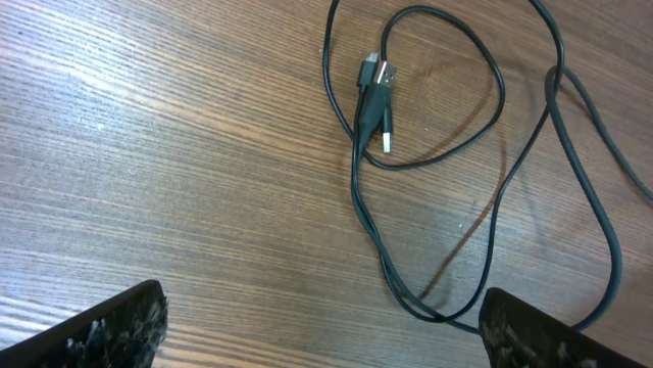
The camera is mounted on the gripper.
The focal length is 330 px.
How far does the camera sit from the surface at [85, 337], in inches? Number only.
2.5

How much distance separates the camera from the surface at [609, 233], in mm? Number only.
273

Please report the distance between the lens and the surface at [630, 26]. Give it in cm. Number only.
25.6

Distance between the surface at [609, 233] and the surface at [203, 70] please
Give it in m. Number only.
0.337

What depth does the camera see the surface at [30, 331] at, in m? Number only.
0.188

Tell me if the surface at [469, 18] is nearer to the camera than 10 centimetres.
no

